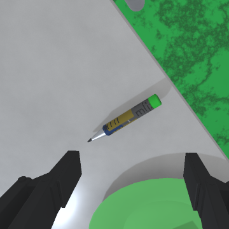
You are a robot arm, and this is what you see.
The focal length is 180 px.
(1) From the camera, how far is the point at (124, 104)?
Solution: 243 mm
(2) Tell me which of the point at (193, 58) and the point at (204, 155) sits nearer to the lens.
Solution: The point at (204, 155)
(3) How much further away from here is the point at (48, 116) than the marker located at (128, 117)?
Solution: 41 mm
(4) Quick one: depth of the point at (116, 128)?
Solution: 240 mm
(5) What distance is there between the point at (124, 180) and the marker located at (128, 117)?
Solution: 113 mm
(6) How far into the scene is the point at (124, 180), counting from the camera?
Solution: 286 mm
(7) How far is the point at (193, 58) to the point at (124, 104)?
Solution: 909 mm
